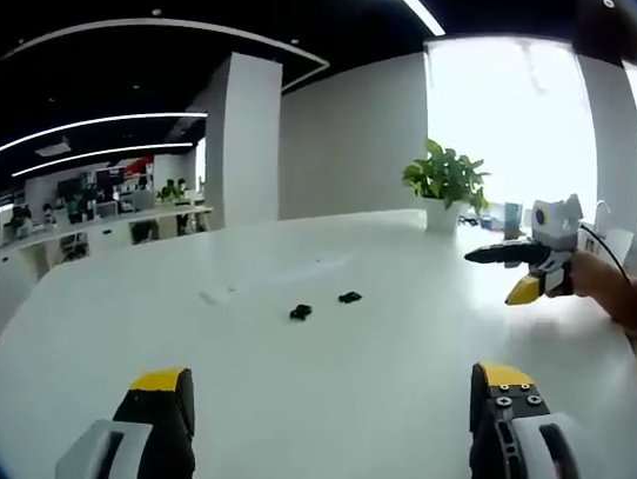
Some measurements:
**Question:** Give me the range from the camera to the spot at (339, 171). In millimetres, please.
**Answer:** 3034 mm.

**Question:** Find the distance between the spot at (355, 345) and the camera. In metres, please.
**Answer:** 0.242 m.

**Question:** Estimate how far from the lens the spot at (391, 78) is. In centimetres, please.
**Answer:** 229.0 cm.

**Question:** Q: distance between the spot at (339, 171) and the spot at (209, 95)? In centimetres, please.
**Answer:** 192.8 cm.

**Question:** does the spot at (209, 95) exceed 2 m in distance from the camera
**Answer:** Yes.

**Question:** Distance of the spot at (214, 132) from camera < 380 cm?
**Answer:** Yes.

